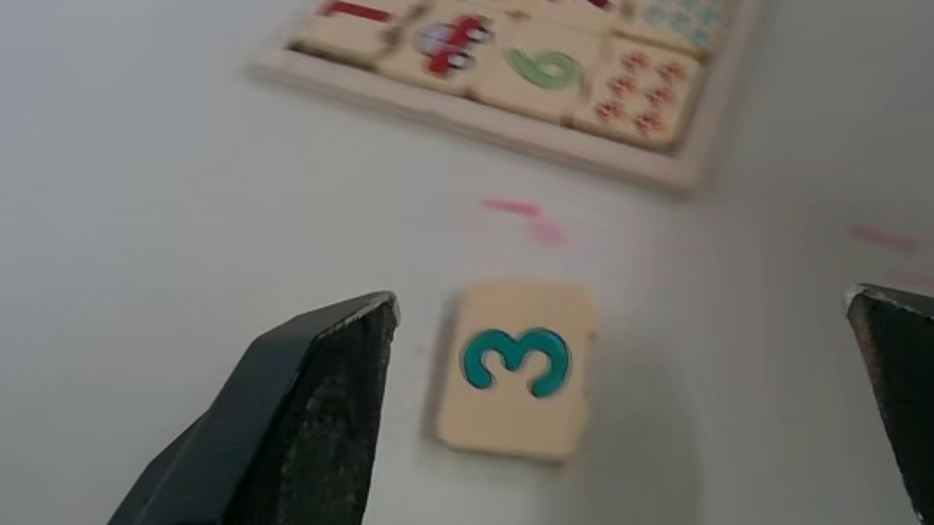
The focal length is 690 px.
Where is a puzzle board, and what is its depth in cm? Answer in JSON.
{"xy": [562, 6], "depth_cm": 20.3}
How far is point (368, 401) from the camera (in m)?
0.09
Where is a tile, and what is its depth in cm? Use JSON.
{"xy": [515, 385], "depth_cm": 13.6}
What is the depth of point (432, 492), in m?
0.12
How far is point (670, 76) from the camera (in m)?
0.19
